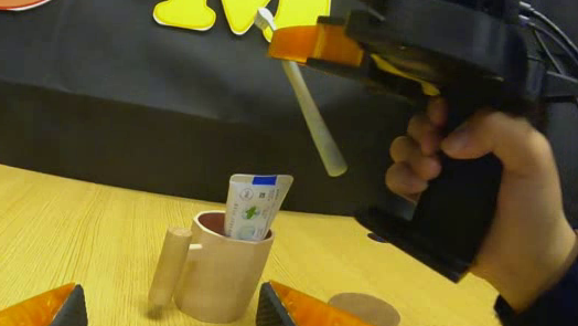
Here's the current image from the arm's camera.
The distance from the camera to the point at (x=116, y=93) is 0.48 m.
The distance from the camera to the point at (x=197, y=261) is 0.26 m.
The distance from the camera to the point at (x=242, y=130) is 0.57 m.
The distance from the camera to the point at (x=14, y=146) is 0.45 m.
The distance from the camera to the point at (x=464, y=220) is 0.16 m.
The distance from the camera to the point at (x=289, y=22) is 0.56 m.
